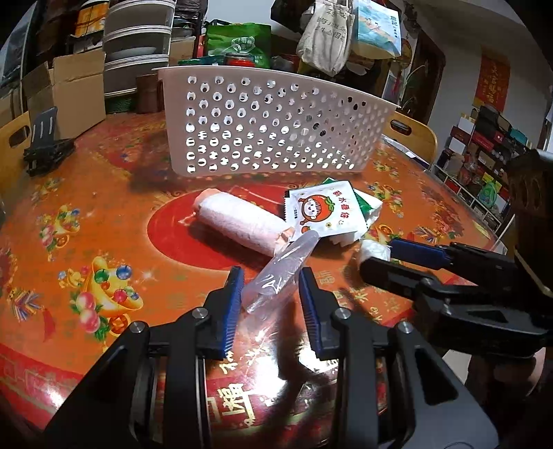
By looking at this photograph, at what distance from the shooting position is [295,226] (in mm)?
170

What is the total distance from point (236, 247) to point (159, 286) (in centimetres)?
6.7

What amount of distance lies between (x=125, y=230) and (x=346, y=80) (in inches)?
50.56

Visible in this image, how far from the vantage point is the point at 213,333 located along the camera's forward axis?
0.230 ft

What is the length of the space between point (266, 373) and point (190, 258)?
3.76 inches

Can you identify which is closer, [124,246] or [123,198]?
[124,246]

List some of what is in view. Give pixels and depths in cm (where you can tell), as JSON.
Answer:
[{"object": "pink rolled towel", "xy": [235, 221], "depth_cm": 14.5}, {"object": "white perforated basket", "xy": [272, 124], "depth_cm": 19.3}, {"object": "black phone stand", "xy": [47, 145]}, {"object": "clear plastic-wrapped tube", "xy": [280, 272]}]

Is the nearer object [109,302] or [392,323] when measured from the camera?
[109,302]

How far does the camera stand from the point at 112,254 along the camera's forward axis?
13.2cm

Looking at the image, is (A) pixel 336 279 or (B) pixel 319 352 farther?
(A) pixel 336 279

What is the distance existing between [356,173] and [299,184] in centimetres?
11.9

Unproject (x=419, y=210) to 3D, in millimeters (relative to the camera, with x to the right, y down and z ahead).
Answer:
(222, -11, 261)

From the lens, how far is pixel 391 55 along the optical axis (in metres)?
0.670

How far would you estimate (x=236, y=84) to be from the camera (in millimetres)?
154

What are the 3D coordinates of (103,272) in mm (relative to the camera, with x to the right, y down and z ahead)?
(-123, 41, 118)

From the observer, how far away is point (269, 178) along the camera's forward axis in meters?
0.252

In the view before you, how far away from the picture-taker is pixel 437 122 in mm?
2226

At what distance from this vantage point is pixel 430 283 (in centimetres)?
9.0
